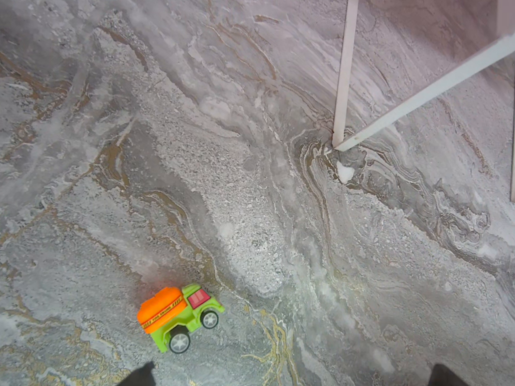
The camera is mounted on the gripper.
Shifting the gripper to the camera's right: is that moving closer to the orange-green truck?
no
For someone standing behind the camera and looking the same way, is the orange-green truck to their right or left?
left
